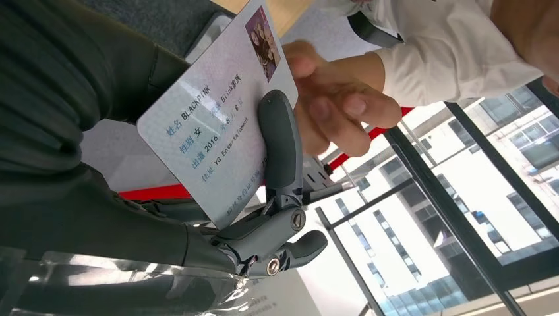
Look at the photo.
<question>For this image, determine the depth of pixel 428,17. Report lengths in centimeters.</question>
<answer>about 62.0 cm</answer>
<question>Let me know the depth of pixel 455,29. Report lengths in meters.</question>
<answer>about 0.580 m</answer>
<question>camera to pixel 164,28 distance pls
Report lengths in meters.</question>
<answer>about 1.184 m</answer>
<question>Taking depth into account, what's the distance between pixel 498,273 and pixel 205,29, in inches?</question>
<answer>about 93.3 in</answer>
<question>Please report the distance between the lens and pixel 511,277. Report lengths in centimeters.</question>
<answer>about 189.3 cm</answer>
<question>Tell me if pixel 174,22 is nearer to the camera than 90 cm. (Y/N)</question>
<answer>N</answer>
